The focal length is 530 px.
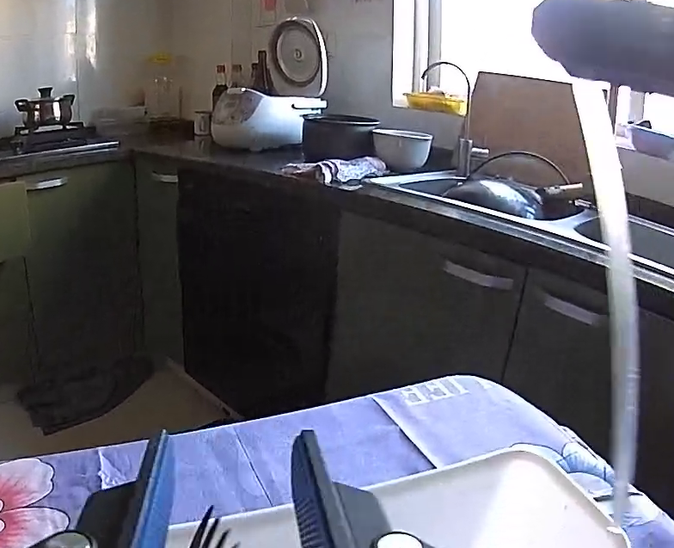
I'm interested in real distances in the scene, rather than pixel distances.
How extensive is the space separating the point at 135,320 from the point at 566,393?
1.455 meters

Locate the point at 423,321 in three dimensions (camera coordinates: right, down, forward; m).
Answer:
(0.157, 0.082, 0.943)

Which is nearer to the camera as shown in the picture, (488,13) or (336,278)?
(336,278)

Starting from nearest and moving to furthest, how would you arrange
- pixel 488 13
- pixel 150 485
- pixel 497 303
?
1. pixel 150 485
2. pixel 497 303
3. pixel 488 13

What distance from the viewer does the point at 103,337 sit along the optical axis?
168.0cm

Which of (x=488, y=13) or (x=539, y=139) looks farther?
(x=488, y=13)

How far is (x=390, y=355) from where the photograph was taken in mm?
1021

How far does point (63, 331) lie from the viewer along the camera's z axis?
61.35 inches

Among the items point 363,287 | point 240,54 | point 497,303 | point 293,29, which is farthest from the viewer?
point 240,54

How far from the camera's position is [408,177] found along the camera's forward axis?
3.807 ft

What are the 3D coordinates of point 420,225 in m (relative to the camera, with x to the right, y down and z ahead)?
(0.146, -0.083, 0.904)

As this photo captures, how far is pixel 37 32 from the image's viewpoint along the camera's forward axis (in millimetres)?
1682

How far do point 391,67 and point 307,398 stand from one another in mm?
1002

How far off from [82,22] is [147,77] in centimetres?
38.8

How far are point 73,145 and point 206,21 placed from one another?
822 millimetres

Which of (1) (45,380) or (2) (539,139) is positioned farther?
(1) (45,380)

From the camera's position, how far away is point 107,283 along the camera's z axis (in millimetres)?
1632

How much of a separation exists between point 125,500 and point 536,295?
77.2cm

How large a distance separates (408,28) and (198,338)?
1159mm

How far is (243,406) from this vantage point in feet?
4.775

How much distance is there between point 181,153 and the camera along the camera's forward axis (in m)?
1.442

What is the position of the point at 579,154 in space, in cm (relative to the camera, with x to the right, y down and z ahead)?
(58.4, -28.5, 114.1)

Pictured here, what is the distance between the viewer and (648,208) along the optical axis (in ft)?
3.593
